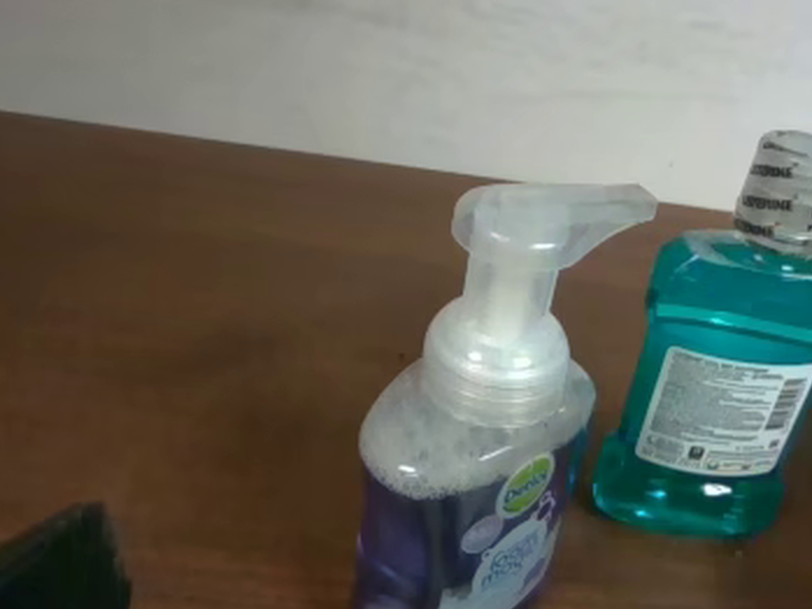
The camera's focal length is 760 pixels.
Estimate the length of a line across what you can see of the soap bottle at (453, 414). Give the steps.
True size ~ 6.5 cm
Endpoints: (382, 393), (580, 453)
Size in pixels = sqrt((580 - 382)**2 + (453 - 393)**2) = 207 px
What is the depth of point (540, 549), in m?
0.252
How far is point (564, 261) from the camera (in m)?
0.194
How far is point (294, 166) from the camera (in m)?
0.597
